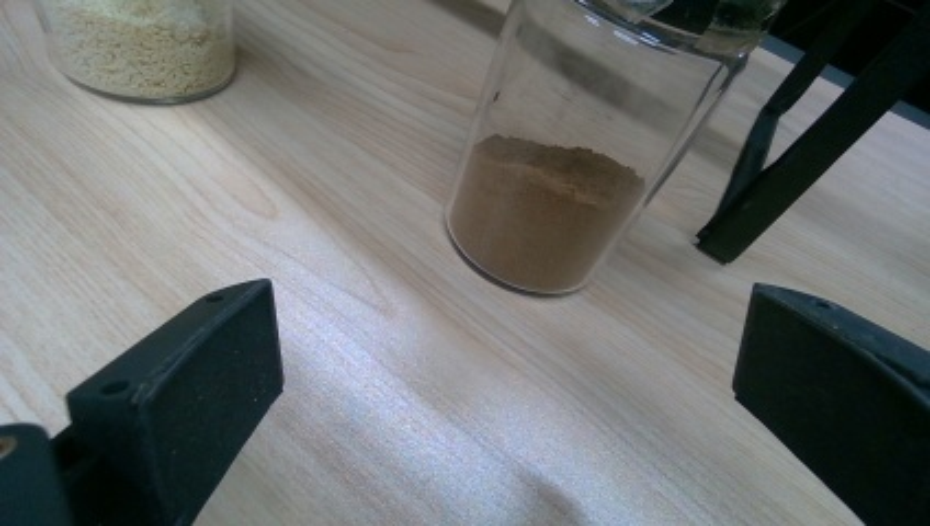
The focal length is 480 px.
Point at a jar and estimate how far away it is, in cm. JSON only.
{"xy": [615, 71], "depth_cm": 10.3}
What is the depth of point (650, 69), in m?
0.101
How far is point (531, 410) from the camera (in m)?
0.126
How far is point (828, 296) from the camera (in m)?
0.198
